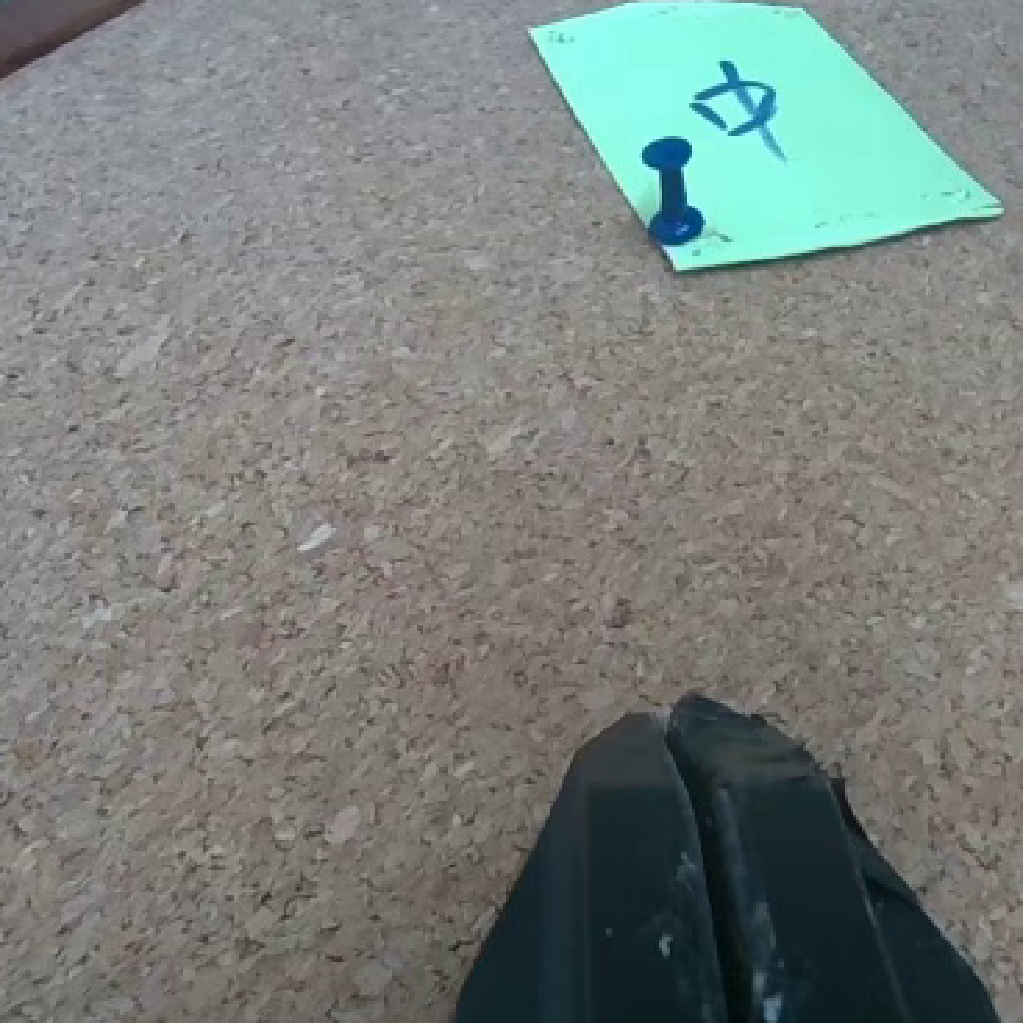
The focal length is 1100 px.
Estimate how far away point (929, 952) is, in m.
0.071
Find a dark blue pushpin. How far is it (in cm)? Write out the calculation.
Pixel: (674, 198)
Edge pixels: (669, 137), (678, 242)
Size in pixels = √((678 − 669)² + (242 − 137)²) = 105 px
True size ≈ 1.4 cm
Depth = focal length × true size / size in pixels = 1100 × 1.4 / 105 = 14.7 cm
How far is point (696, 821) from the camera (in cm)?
7.7
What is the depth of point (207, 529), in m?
0.123
